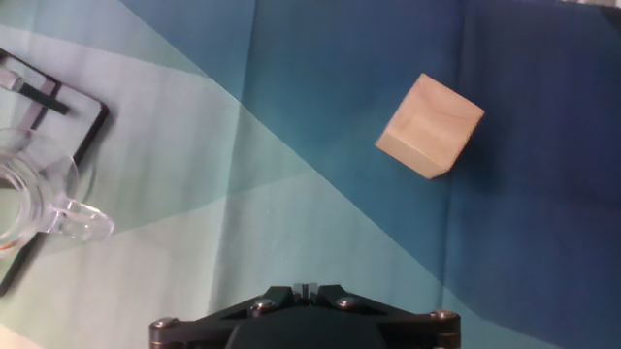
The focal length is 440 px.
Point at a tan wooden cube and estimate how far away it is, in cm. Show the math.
Location: (430, 126)
Opposite edges: (406, 166), (454, 91)
Span in the image = sqrt((454 - 406)^2 + (166 - 91)^2) = 89 px
Actual span: about 7.9 cm
Depth = focal length * actual span / span in the image = 440 * 7.9 / 89 = 39.1 cm
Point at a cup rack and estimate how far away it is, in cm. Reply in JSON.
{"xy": [101, 109], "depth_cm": 40.8}
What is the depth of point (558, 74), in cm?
43.1
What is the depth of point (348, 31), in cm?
43.4
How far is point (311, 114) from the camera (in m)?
0.421
